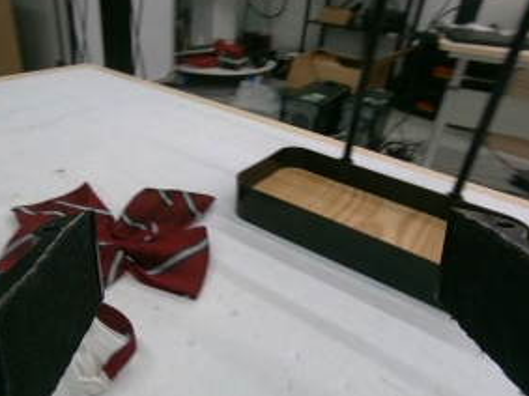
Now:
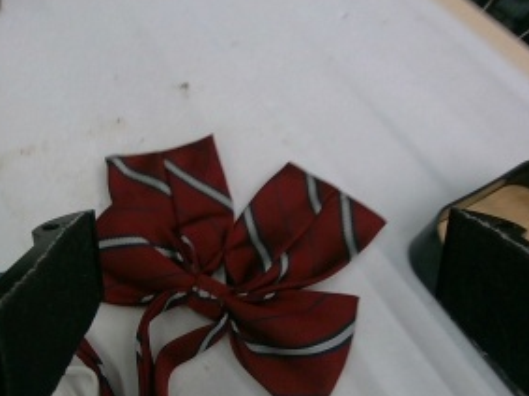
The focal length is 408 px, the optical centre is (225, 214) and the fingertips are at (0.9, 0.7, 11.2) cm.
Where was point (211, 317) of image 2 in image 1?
[112, 260]
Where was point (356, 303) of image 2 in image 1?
[204, 229]
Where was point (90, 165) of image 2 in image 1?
[0, 218]
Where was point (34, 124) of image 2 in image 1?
out of view
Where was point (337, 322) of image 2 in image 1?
[195, 238]
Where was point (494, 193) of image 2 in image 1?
[274, 172]
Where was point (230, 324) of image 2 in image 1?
[126, 258]
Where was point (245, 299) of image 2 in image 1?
[131, 241]
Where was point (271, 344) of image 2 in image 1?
[157, 261]
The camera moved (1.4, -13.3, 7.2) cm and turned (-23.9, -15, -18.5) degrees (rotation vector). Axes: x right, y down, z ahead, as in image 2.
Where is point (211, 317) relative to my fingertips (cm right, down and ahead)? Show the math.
Match in image 1: (112, 260)
Lens distortion: small
Corrected for the turn = (112, 260) rotated by (23.9, 15, 18.5) degrees = (238, 67)
Disparity in y = 67 - 317 = -250 px
Pixels from centre = 67 - 214 = -147 px
Depth = (focal length * move down - pixels from centre * move ahead) / disparity = (408 * (-13.3) - (-147) * 7.2) / (-250) = (-5426.4 - (-1058.4)) / (-250) = -4368 / (-250) = 17.5 cm
Right of the camera = (x - centre x) * depth / focal length = (211 - 225) * 17.5 / 408 = -0.6 cm
Down from the camera = (y - centre y) * depth / focal length = (317 - 214) * 17.5 / 408 = 4.4 cm
From the fingertips = (right, down, depth) - fingertips = (-0.6, 4.4, 17.5) - (0.9, 0.7, 11.2) = (-1.5, 3.7, 6.3) cm
Between the fingers? no
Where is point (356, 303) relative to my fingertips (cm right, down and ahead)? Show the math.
Match in image 1: (204, 229)
Lens distortion: small
Corrected for the turn = (204, 229) rotated by (23.9, 15, 18.5) degrees = (340, 62)
Disparity in y = 62 - 303 = -241 px
Pixels from centre = 62 - 214 = -152 px
Depth = (focal length * move down - pixels from centre * move ahead) / disparity = (408 * (-13.3) - (-152) * 7.2) / (-241) = (-5426.4 - (-1094.4)) / (-241) = -4332 / (-241) = 18.0 cm
Right of the camera = (x - centre x) * depth / focal length = (356 - 225) * 18.0 / 408 = 5.8 cm
Down from the camera = (y - centre y) * depth / focal length = (303 - 214) * 18.0 / 408 = 3.9 cm
From the fingertips = (right, down, depth) - fingertips = (5.8, 3.9, 18.0) - (0.9, 0.7, 11.2) = (4.9, 3.2, 6.8) cm
Between the fingers? no
